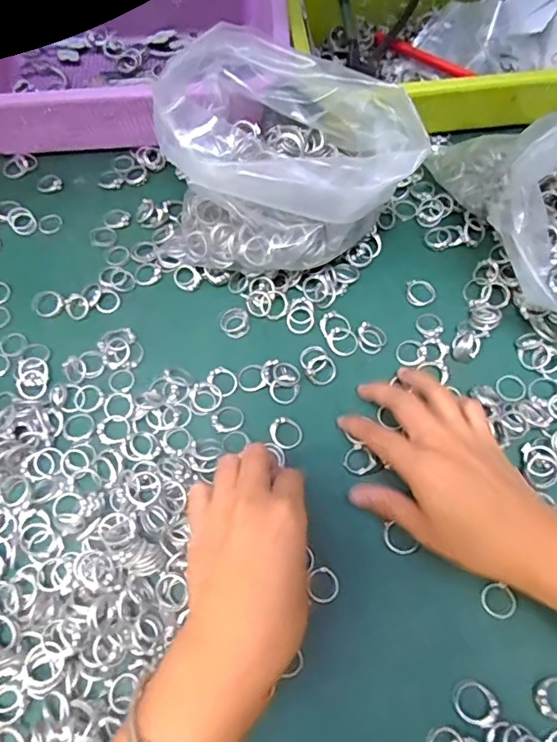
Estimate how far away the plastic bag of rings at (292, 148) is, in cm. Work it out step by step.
Edge pixels: (157, 143), (430, 143)
Real size ≈ 19.3 cm
Size in the image = 430 - 157 = 273 px
Focal length ≈ 540 px
Distance from the camera = focal length * real size / size in the image = 540 * 19.3 / 273 = 38.2 cm
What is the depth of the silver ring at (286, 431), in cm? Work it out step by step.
Edge pixels: (284, 416), (284, 450)
Real size ≈ 2.3 cm
Size in the image = 450 - 416 = 34 px
Distance from the camera = focal length * real size / size in the image = 540 * 2.3 / 34 = 36.5 cm
